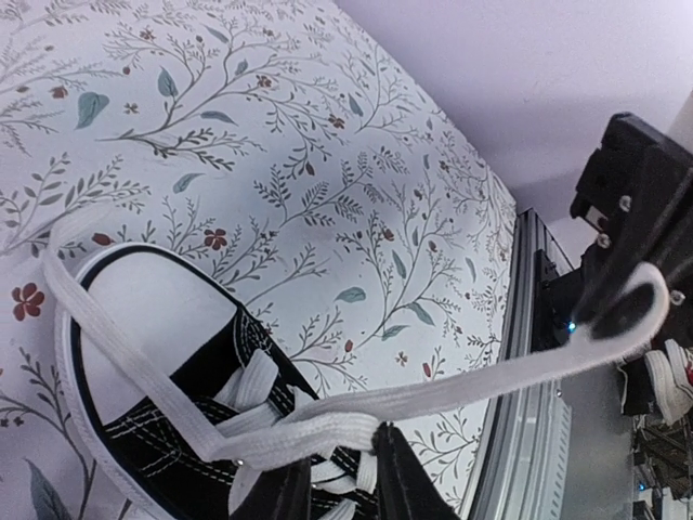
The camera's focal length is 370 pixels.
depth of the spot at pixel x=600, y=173 138 millimetres
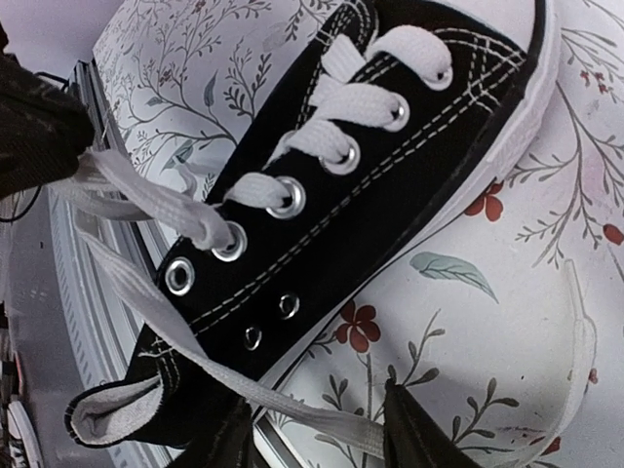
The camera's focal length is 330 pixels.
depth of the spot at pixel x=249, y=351 96 millimetres
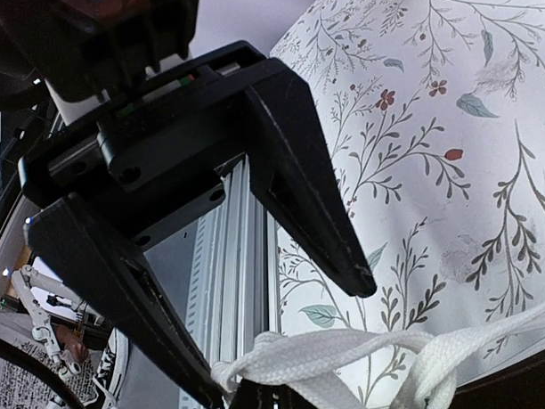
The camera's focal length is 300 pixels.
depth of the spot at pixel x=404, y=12 222 millimetres
